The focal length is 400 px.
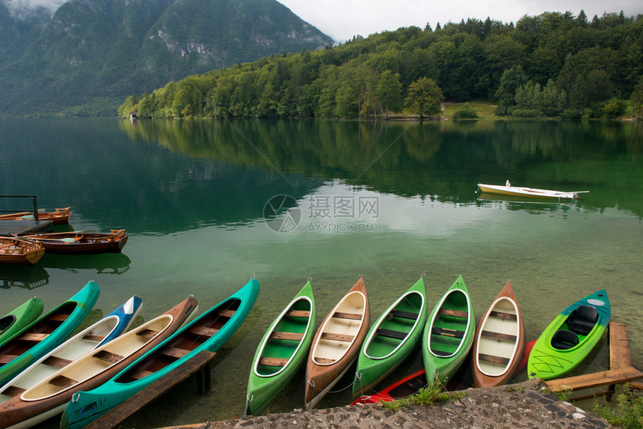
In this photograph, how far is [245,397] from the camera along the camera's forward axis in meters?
8.69

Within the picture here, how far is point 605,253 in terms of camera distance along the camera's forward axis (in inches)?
674

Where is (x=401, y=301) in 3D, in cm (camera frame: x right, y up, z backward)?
(219, -238, -1092)

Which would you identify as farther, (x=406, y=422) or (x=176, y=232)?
(x=176, y=232)

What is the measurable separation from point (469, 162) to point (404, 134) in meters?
33.4

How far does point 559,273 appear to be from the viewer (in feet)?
49.3

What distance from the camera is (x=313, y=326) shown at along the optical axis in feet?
32.6

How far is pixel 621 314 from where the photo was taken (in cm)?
1183

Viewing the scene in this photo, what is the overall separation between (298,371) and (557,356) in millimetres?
5717

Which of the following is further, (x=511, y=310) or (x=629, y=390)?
(x=511, y=310)

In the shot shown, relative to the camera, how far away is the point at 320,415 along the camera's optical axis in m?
6.44

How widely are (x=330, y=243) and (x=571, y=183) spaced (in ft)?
81.9

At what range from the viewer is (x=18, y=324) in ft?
34.6

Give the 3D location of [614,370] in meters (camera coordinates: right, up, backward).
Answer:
(6.01, -3.21, -8.16)

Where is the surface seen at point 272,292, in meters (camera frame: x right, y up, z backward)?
(-1.73, -2.75, -14.04)

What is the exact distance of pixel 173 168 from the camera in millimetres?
41875

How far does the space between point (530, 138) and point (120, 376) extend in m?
71.1

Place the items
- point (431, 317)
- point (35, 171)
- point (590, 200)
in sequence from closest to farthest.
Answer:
point (431, 317), point (590, 200), point (35, 171)

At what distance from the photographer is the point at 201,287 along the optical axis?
1448cm

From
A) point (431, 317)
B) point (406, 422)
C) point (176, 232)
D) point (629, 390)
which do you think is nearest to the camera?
point (406, 422)

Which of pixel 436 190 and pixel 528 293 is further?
pixel 436 190

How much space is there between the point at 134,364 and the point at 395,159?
1636 inches

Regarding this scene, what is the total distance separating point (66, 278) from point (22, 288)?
55.3 inches
